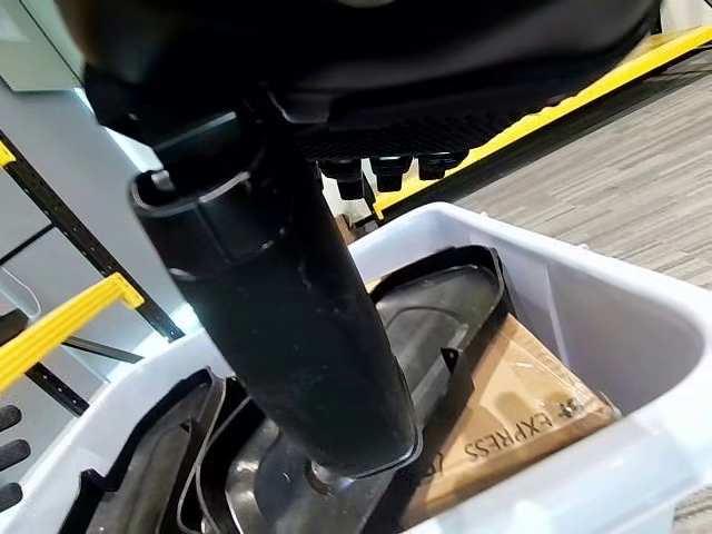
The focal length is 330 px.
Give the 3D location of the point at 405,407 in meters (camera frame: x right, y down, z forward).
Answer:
(0.012, 0.031, 0.079)

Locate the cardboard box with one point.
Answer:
[522, 411]

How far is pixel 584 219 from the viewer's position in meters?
1.043

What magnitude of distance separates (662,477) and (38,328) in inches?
34.31

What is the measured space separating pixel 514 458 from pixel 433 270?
178mm

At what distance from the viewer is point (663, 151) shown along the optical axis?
1.123m

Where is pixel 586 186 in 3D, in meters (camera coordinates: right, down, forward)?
(0.828, -0.315, 1.196)

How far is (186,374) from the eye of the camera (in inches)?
18.46

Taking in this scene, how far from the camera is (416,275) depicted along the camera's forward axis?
0.325 meters

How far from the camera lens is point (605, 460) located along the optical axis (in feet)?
0.378

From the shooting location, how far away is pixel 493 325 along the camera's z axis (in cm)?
24.2

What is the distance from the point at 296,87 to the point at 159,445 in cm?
44.4

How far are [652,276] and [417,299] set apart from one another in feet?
0.537

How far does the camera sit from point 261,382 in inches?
2.55

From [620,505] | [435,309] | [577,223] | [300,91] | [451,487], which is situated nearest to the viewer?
[300,91]

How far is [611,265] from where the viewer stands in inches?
7.06

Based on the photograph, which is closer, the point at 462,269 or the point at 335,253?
the point at 335,253

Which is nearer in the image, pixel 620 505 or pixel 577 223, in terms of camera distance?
pixel 620 505
